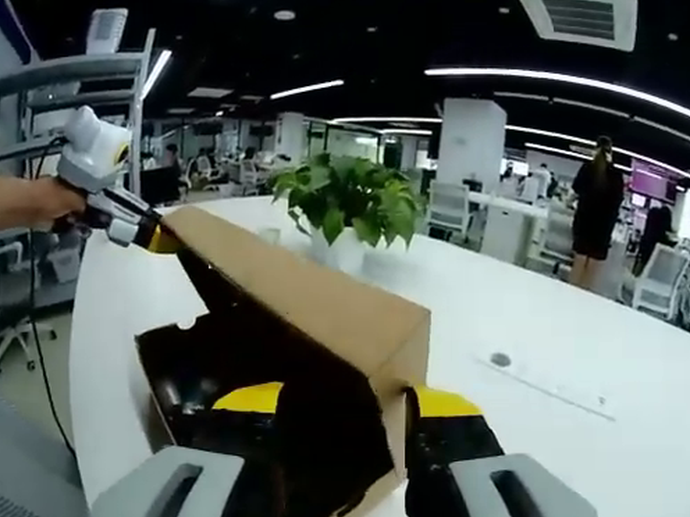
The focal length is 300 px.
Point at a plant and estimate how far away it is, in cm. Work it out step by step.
Pixel: (345, 198)
Endpoints: (344, 229), (349, 156)
Size in the image = √((349 − 344)² + (229 − 156)²) = 73 px
Real size ≈ 16.4 cm
Distance = focal length × real size / size in the image = 300 × 16.4 / 73 = 67.4 cm
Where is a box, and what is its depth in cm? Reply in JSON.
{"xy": [171, 371], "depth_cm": 29.8}
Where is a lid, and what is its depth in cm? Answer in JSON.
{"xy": [303, 295], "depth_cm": 13.7}
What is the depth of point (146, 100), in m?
4.570
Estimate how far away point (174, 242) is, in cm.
28.6
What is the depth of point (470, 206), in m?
3.210
